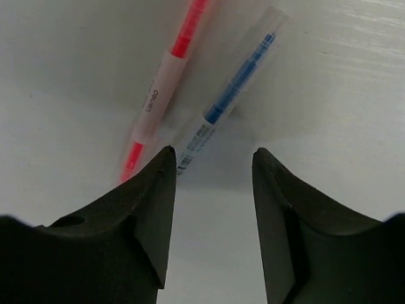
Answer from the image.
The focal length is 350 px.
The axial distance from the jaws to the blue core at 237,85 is 0.02 meters.
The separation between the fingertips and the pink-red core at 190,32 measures 0.05 meters.
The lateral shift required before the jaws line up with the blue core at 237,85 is 0.01 meters right.
